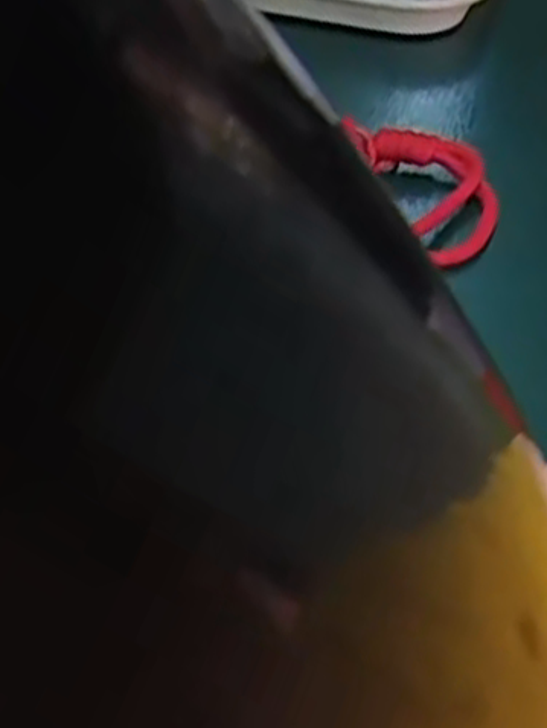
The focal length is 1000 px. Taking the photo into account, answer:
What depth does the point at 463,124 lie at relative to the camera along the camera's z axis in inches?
22.27

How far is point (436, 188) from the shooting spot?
0.501 meters

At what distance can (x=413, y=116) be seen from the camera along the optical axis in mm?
580

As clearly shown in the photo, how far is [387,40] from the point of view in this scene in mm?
615
